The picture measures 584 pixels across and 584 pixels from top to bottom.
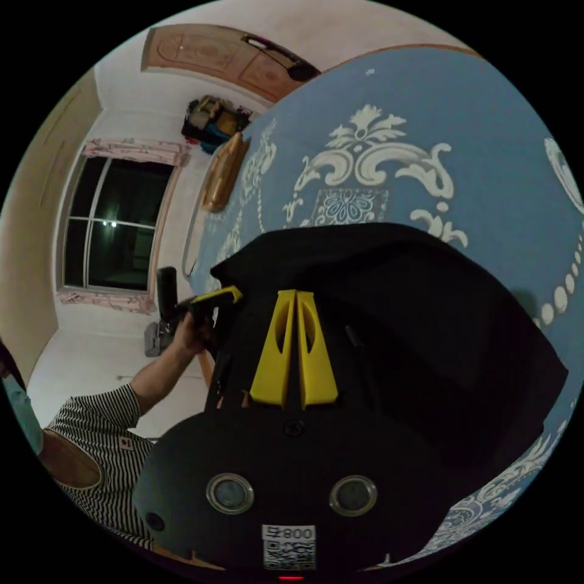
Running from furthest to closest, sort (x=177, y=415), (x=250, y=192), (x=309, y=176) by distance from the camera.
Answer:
1. (x=177, y=415)
2. (x=250, y=192)
3. (x=309, y=176)

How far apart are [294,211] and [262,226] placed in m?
0.109

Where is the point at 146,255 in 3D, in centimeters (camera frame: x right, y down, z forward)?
(-270.9, -76.7, 238.9)

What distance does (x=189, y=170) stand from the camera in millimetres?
2051

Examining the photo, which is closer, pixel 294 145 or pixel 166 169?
pixel 294 145

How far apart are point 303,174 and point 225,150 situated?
2.344 ft

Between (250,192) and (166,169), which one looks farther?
(166,169)

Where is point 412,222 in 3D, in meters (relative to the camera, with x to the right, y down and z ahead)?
(0.111, -0.071, 0.129)

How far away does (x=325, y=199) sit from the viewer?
0.707 ft

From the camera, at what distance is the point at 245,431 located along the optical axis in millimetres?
43

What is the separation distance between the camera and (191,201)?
2.308 meters

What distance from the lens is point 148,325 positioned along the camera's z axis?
2466 mm

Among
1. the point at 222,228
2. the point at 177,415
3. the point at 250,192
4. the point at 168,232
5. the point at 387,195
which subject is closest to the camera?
the point at 387,195

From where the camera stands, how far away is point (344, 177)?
190mm

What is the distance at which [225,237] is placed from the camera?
557mm

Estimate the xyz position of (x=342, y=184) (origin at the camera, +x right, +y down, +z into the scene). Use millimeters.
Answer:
(64, -150, 193)

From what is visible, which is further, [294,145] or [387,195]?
[294,145]

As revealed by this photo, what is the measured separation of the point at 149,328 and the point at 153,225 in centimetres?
185.4

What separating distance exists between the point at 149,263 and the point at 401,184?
3.560 m

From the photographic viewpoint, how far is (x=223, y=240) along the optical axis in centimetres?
56.6

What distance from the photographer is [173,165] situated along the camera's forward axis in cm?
192.5

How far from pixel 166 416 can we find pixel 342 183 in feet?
9.085

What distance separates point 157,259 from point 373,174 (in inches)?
129.62
